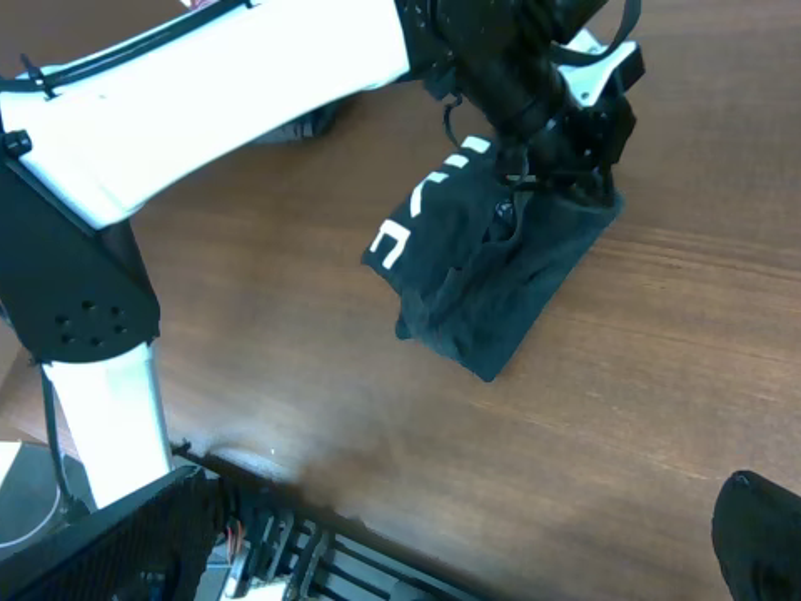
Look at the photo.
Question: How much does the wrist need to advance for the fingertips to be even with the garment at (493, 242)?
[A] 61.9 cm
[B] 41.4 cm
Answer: [B]

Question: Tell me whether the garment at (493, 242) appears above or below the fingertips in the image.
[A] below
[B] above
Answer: [B]

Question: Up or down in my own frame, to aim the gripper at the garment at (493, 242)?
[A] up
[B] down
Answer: [B]

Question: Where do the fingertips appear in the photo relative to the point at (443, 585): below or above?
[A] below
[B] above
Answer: [B]

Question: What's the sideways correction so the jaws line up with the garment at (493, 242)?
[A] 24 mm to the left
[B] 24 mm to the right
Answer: [B]

